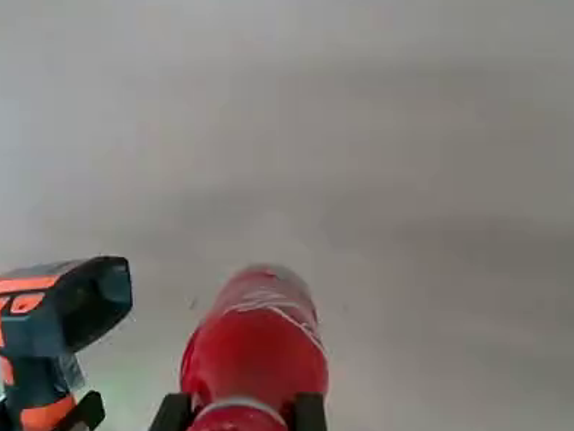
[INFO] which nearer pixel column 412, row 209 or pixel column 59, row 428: pixel column 59, row 428
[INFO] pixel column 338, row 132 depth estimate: 52.5 centimeters
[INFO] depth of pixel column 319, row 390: 16.0 centimeters
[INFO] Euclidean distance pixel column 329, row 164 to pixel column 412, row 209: 8.9 centimeters
